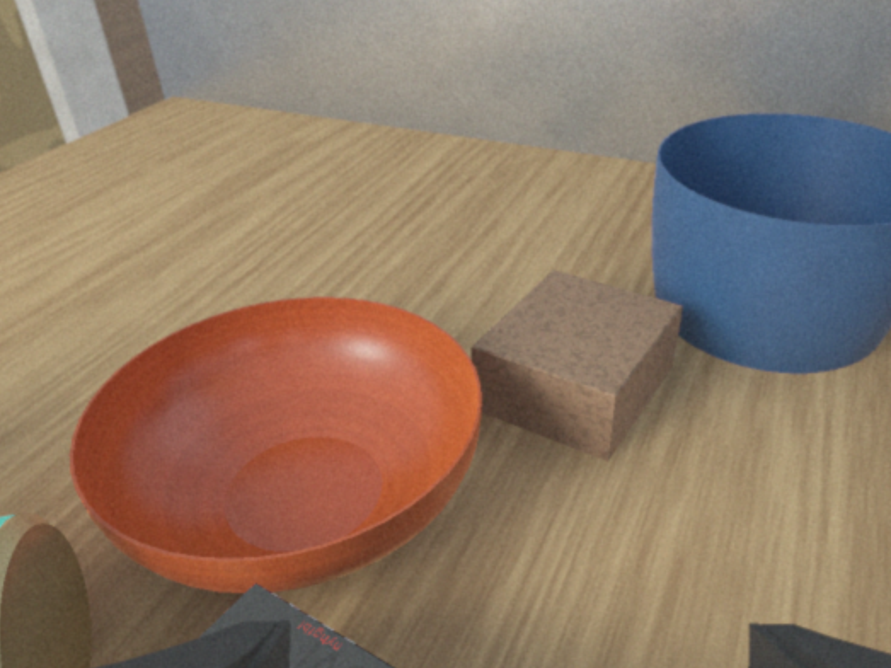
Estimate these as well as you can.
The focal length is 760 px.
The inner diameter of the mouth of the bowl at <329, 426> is 15.2 cm.
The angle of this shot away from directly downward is 55 deg.
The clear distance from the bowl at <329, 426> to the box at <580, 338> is 1.4 cm.
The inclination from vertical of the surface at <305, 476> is 90 deg.
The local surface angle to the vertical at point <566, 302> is 90 deg.
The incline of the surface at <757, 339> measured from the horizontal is 80 deg.
